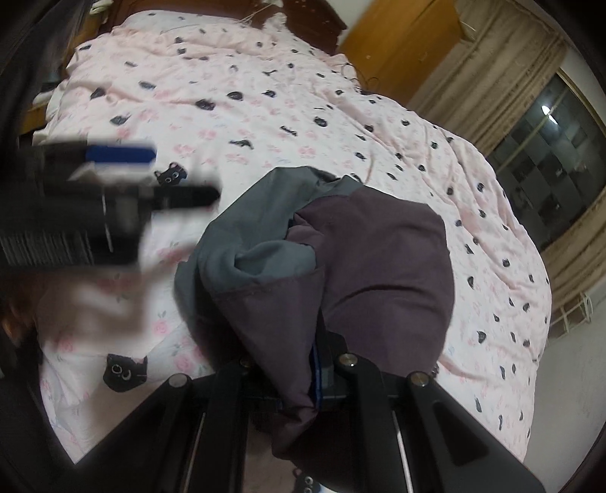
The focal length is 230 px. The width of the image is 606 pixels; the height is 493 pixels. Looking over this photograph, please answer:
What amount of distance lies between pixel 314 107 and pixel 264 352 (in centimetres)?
61.9

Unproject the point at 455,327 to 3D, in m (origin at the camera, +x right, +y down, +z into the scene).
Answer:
(0.228, 0.105, 0.265)

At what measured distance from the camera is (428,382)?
0.062m

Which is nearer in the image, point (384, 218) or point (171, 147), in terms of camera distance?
point (384, 218)

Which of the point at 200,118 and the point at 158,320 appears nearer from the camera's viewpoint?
the point at 158,320

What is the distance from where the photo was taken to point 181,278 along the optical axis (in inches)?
4.84

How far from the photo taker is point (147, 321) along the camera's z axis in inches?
4.31

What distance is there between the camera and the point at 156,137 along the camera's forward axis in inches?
7.80

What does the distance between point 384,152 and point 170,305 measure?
63.6 cm

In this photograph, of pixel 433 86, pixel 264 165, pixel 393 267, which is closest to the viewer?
pixel 393 267

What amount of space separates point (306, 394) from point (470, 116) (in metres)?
2.134

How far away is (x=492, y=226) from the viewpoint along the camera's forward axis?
53.2cm

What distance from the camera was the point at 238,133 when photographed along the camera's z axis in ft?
0.927

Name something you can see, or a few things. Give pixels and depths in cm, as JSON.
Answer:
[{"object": "pink bedspread", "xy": [265, 106], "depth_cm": 37.9}]

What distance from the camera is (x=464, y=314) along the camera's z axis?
0.297 m

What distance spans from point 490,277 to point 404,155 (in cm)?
44.7

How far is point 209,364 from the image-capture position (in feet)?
0.368

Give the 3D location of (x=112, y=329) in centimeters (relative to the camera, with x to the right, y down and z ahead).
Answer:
(-10.3, 4.2, 9.5)
